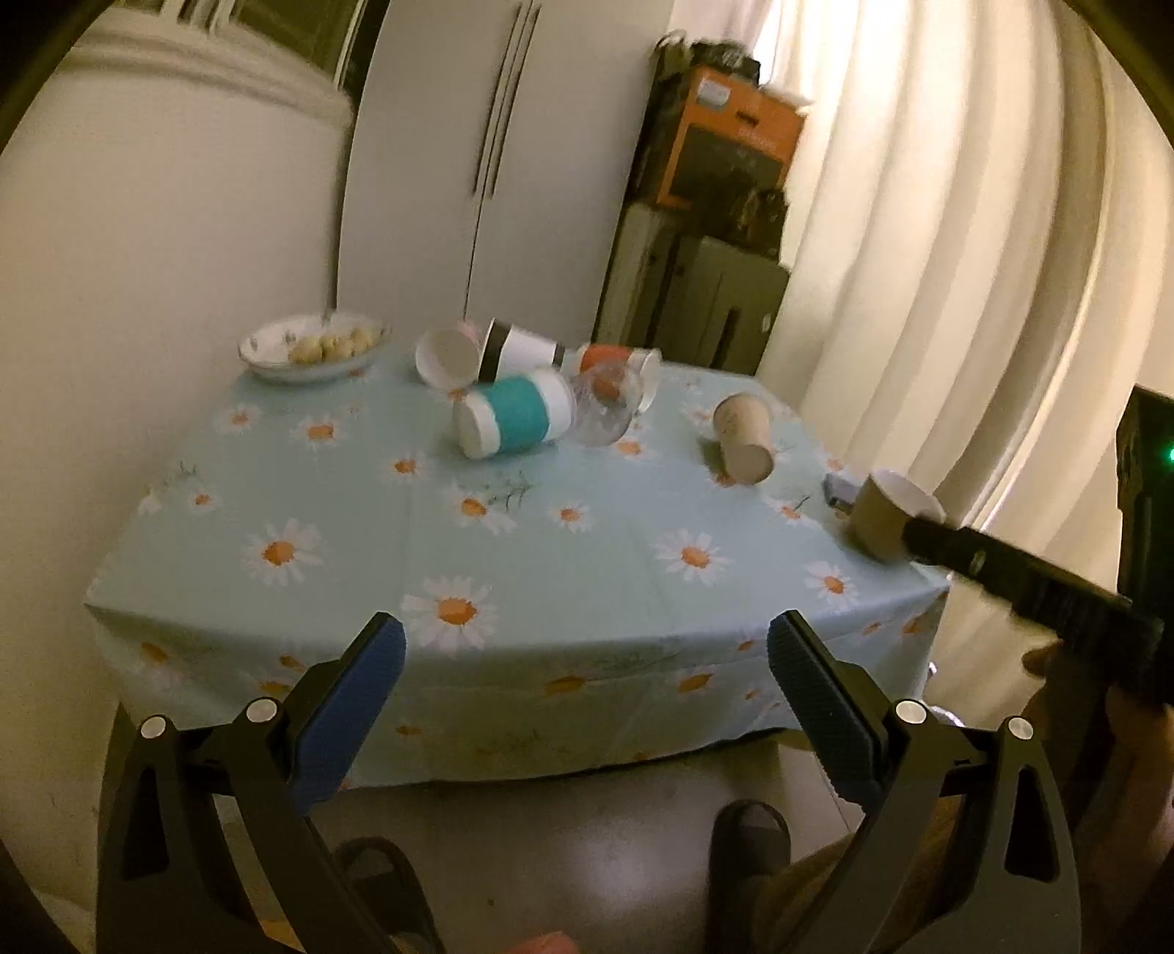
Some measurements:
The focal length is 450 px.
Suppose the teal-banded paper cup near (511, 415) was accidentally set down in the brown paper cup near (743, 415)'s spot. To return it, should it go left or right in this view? left
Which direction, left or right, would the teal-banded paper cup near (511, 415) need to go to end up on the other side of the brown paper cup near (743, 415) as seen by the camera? right
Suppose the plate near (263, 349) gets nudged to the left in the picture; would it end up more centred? no
